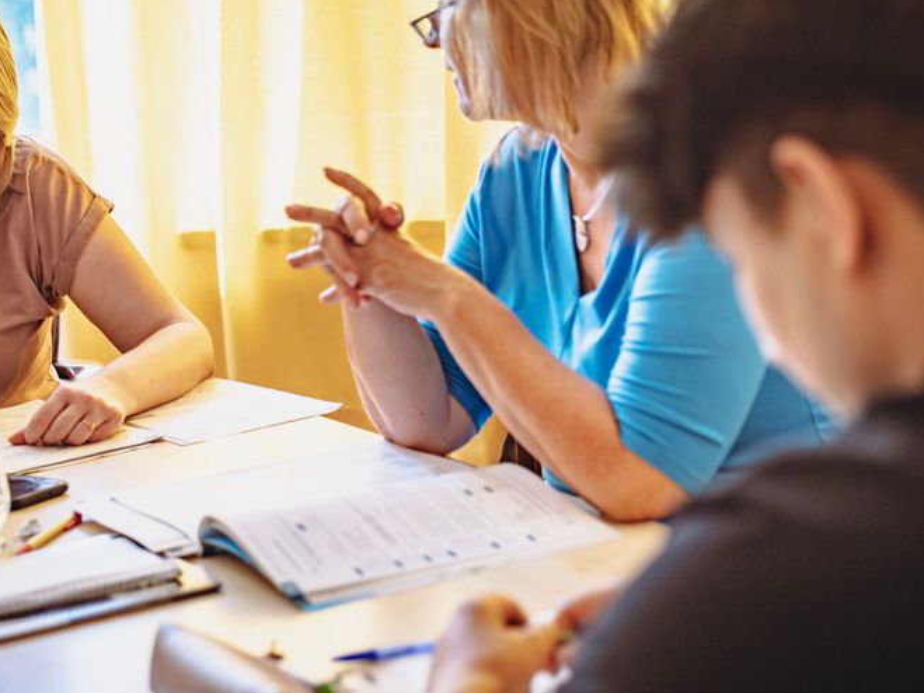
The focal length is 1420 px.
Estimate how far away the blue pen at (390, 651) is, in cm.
103.6
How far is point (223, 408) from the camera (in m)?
1.863
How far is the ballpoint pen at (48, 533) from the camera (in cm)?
137.4
